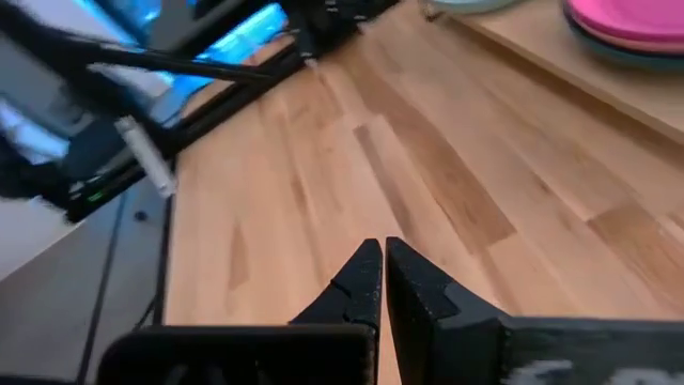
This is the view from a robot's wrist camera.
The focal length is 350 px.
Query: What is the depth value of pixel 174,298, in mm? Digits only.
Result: 440
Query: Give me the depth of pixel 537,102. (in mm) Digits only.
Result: 348
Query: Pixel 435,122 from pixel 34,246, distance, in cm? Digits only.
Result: 330.3
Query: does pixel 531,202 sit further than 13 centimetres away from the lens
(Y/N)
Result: Y
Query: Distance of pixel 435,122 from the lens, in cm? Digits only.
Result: 39.8
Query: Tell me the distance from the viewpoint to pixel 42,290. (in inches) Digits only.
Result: 92.7
